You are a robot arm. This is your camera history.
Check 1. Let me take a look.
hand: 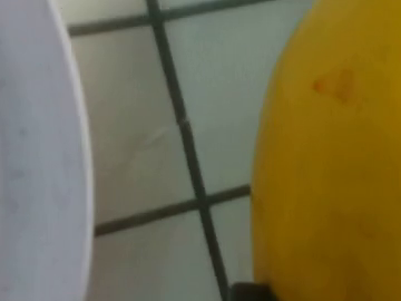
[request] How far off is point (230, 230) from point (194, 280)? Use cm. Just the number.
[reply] 1.3
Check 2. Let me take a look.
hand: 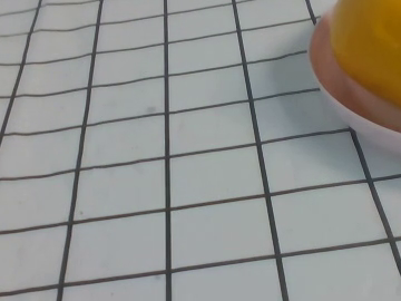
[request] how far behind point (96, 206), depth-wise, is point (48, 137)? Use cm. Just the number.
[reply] 5.1
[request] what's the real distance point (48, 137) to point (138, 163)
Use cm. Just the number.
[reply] 6.2
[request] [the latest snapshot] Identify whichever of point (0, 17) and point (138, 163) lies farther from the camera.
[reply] point (0, 17)
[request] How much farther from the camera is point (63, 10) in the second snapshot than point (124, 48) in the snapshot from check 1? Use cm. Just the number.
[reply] 35.8
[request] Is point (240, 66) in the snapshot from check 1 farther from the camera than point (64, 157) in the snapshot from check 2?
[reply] no
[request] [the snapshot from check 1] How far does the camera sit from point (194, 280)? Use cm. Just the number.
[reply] 13.9
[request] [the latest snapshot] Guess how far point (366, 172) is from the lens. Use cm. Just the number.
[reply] 31.5
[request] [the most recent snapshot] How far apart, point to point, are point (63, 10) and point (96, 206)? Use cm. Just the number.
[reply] 21.8
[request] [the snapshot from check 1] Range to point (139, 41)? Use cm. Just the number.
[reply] 14.0
